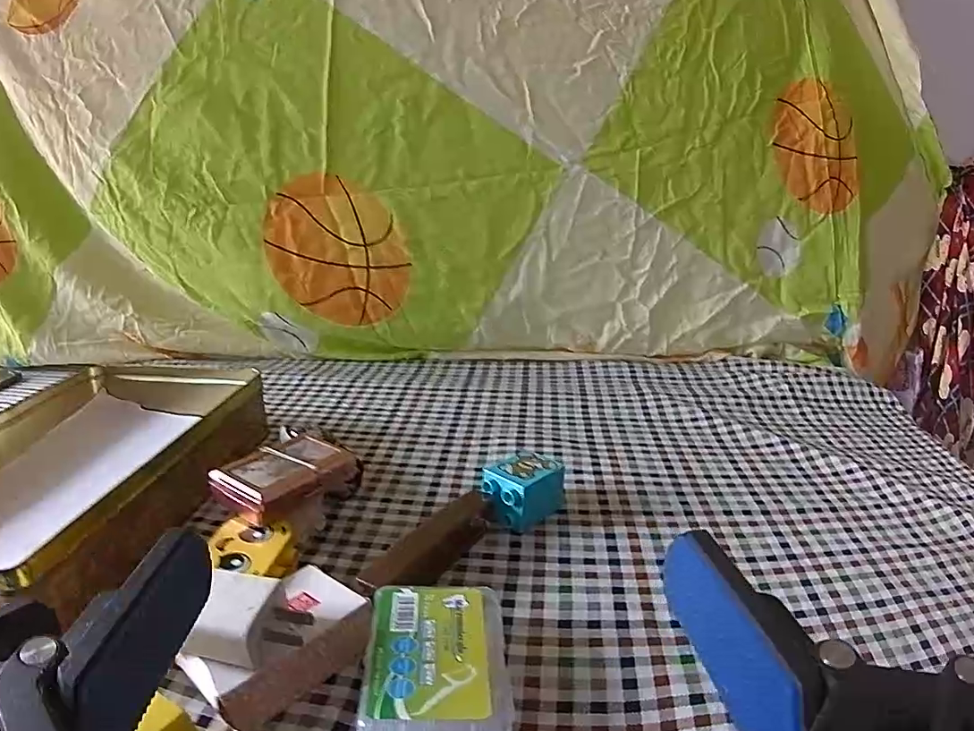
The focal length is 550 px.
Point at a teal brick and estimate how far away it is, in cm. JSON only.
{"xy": [522, 490], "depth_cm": 29.1}
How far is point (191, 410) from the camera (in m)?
0.459
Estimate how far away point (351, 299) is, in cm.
55.5
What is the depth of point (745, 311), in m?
0.539
